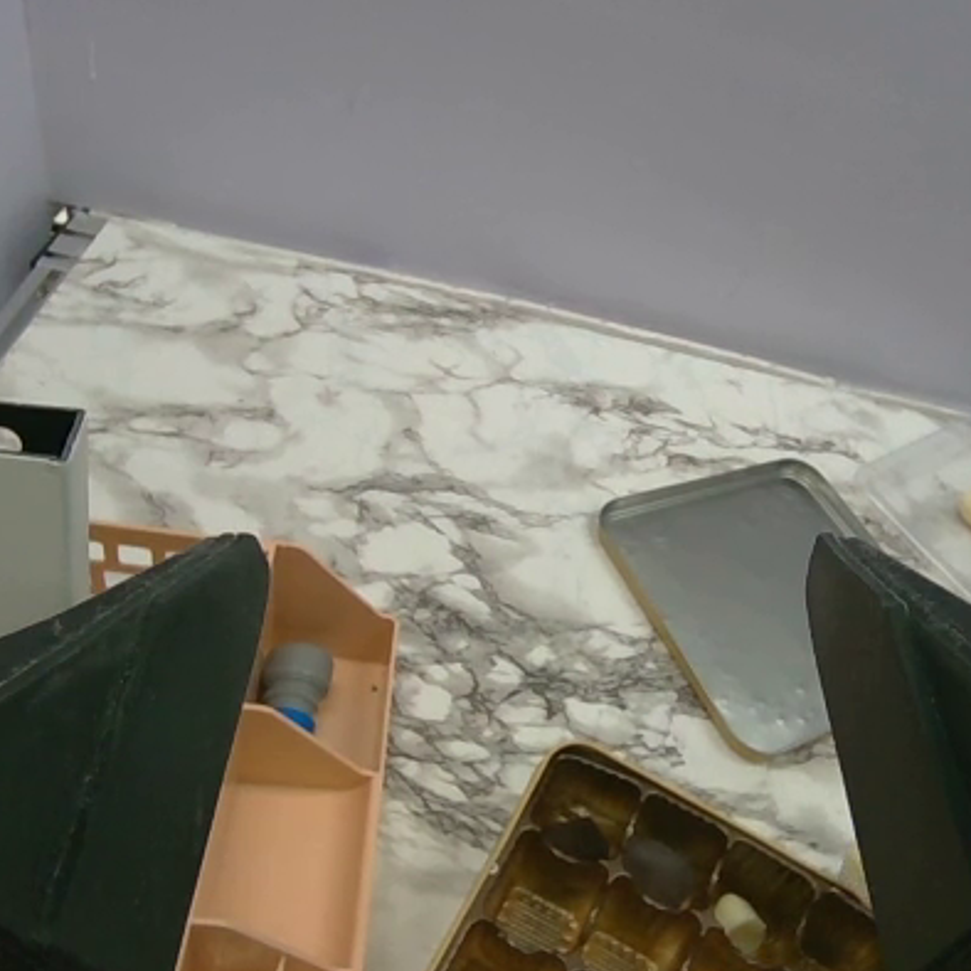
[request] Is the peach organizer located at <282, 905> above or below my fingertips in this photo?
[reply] below
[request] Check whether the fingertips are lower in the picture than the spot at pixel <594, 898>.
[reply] no
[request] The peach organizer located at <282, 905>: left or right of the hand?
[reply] left
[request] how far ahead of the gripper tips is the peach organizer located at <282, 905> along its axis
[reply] approximately 0.9 inches
